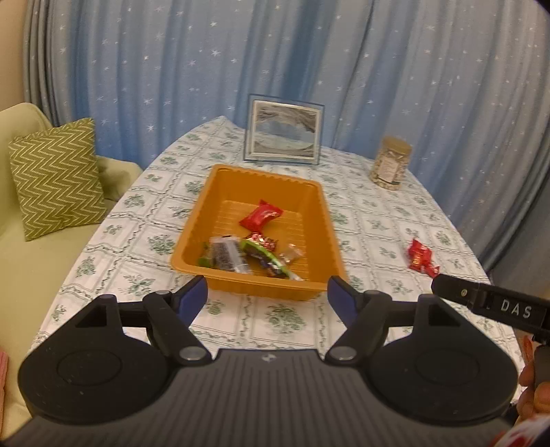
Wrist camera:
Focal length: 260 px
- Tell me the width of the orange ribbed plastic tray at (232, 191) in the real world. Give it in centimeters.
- 21.0cm or so.
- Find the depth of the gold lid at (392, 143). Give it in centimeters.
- Close to 63.9cm.
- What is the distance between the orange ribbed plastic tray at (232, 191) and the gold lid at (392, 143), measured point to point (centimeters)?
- My estimate is 47.0cm.
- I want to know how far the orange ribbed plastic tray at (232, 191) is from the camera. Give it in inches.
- The depth is 19.3in.
